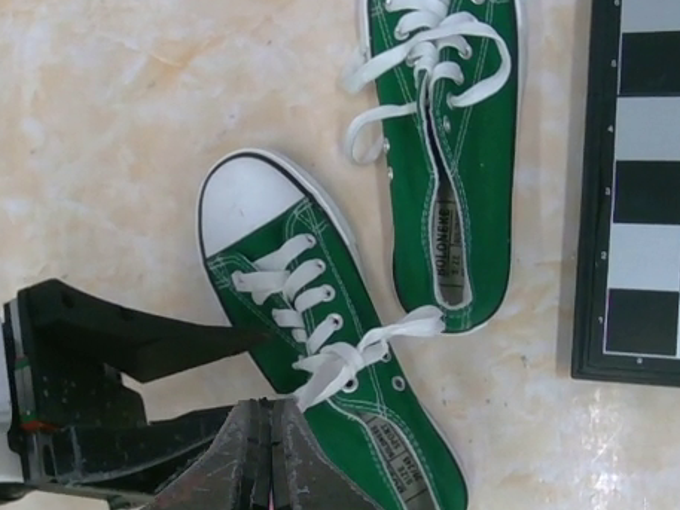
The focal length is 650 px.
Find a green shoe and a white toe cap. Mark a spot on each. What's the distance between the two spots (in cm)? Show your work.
Green shoe: at (274, 234), depth ≈ 37.2 cm
White toe cap: at (252, 191), depth ≈ 38.0 cm
Gap across the image ≈ 3.0 cm
Depth gap = 38.0 - 37.2 = 0.8 cm
Total distance = √(gap across the image² + depth gap²) = √(3.0² + 0.8²) = 3.1 cm
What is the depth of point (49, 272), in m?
0.456
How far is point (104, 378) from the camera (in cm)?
29.8
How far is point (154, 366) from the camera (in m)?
0.321
